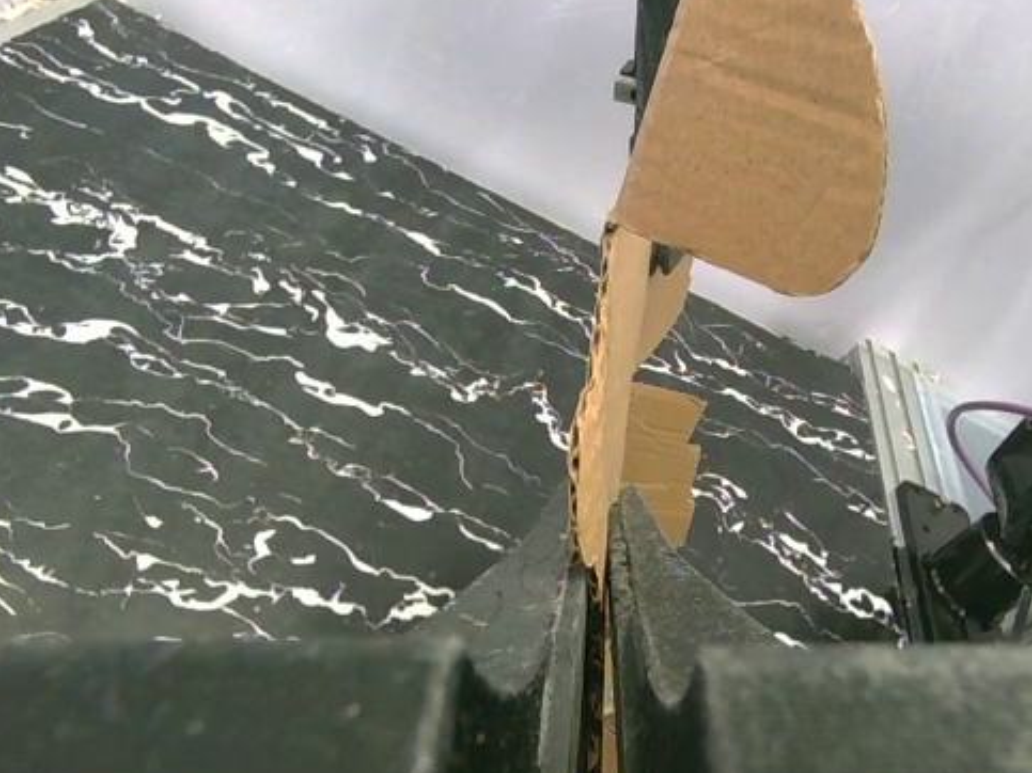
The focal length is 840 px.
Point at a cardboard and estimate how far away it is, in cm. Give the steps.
Location: (757, 174)
Opposite edges: (666, 57), (884, 123)
Span in the image = sqrt((884 - 666)^2 + (123 - 57)^2) = 228 px
Physical span: about 3.0 cm
Distance = focal length * physical span / span in the image = 840 * 3.0 / 228 = 11.1 cm
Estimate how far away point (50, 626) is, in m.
0.328
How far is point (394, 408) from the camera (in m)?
0.489
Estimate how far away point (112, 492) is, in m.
0.377
